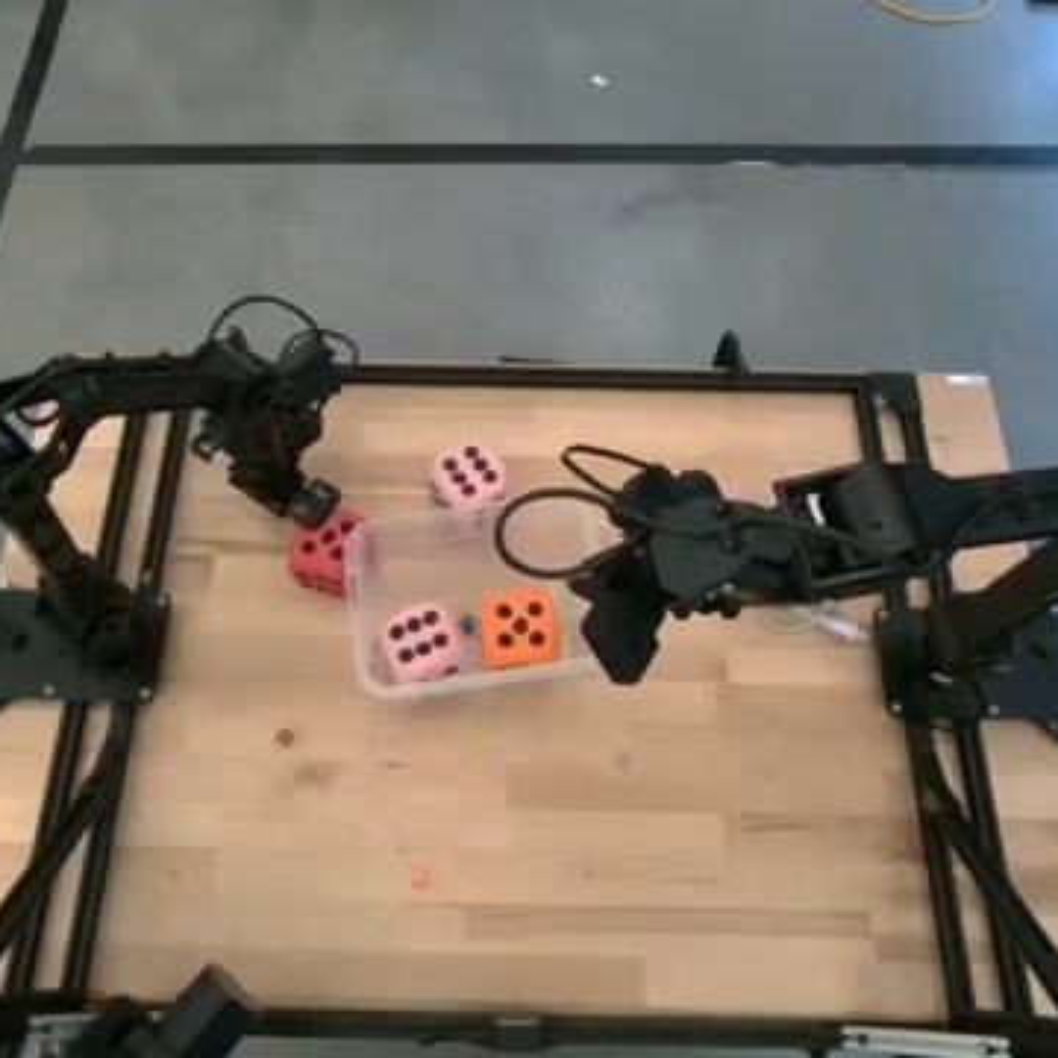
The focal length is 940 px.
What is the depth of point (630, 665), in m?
0.652
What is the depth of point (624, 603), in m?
0.655
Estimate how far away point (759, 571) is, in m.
0.571
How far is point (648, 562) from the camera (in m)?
0.671
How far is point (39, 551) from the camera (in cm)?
81.4
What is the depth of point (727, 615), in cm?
66.6
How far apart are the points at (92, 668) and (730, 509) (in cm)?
70.2
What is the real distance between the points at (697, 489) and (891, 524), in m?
0.185
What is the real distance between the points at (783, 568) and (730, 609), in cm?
8.2
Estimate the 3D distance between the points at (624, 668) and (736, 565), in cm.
13.6
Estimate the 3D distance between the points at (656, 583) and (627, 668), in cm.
6.9
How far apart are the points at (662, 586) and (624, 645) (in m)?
0.060
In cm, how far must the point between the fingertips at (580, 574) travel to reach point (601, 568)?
1.8
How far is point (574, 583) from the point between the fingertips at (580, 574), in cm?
2.1
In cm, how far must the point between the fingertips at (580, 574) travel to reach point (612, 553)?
3.5
